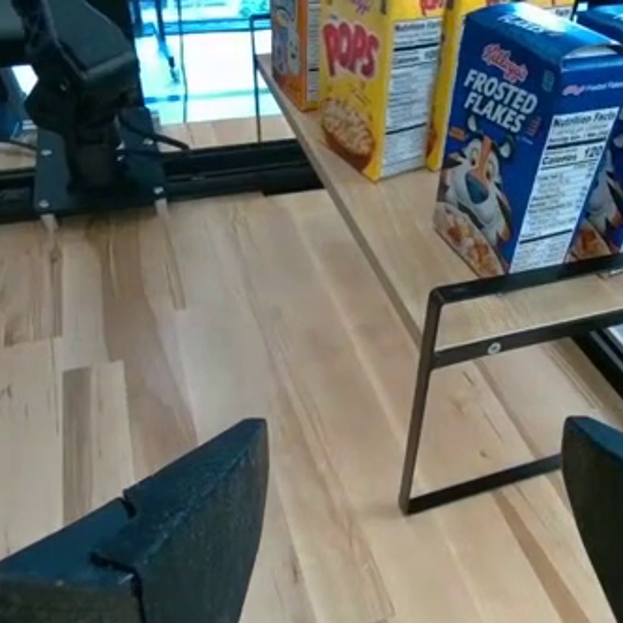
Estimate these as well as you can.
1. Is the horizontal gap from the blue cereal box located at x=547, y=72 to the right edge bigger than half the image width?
no
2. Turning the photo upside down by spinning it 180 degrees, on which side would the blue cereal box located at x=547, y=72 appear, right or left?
left
